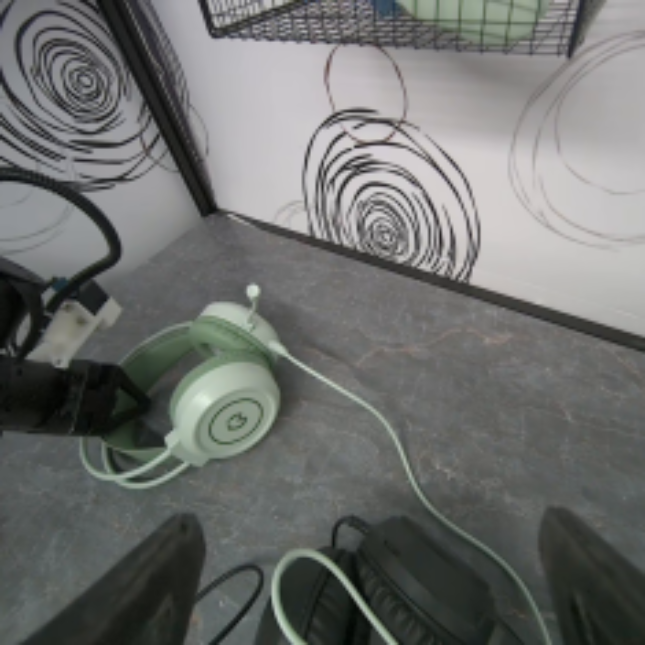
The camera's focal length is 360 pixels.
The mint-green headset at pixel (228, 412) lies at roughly 14 inches from the camera.
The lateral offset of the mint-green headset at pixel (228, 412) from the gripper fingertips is 5 inches to the left.
